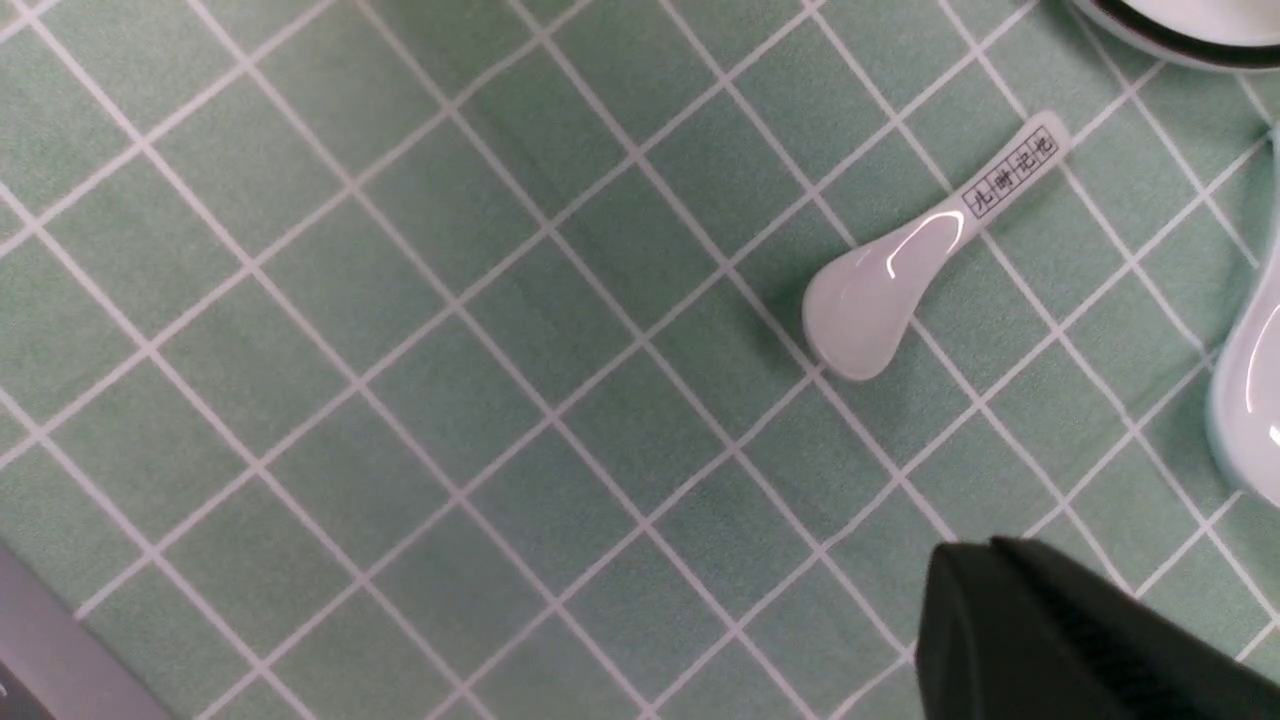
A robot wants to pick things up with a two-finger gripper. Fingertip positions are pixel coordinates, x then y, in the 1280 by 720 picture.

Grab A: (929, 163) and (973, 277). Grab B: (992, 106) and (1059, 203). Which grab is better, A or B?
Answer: A

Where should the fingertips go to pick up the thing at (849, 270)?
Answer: [[890, 191], [965, 284]]

